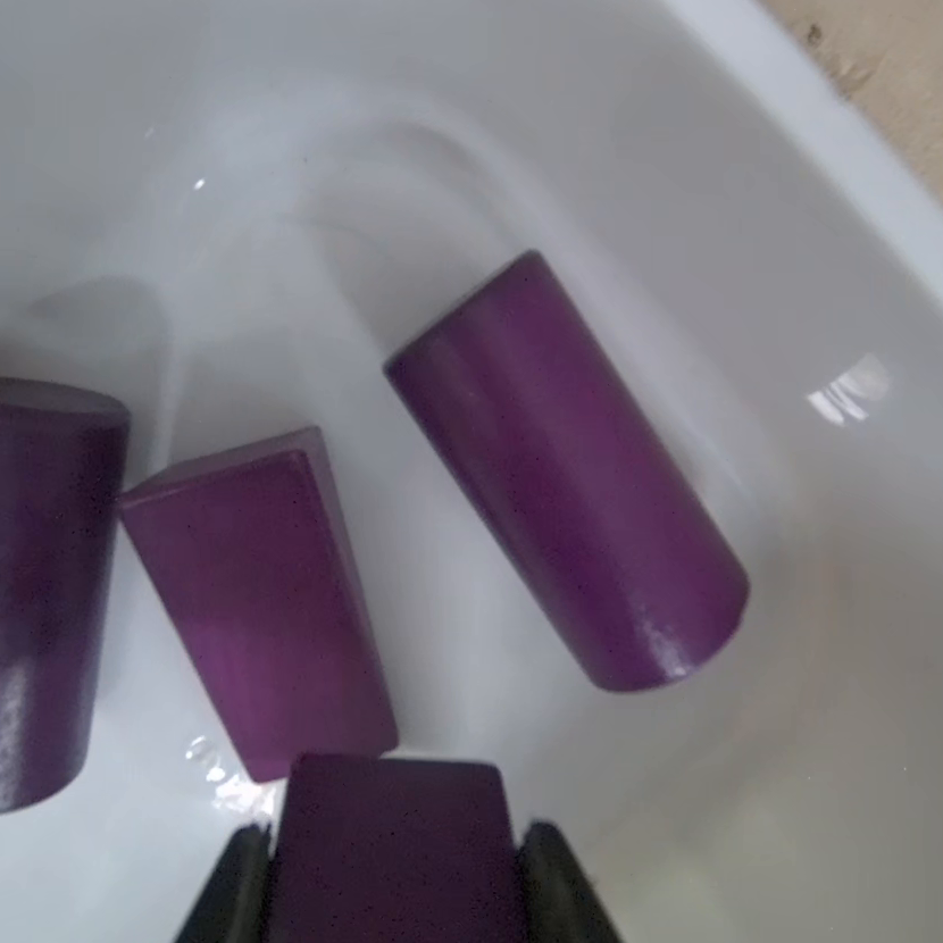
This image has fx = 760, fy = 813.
<question>Scanning the photo from right to left, which object comes up first: the purple cylinder at (512, 391) or the short purple block at (232, 523)?</question>
<answer>The purple cylinder.</answer>
<question>Suppose a hand passes sideways just in front of the lens, blocking the short purple block at (232, 523) later than the purple cylinder at (512, 391). From which side, right or left, did it enter?</question>
<answer>Right.</answer>
<question>Left or right: which direction should I push the glossy white storage bin at (201, 182) to close its gap with the photo's centre line?</question>
<answer>Right.</answer>
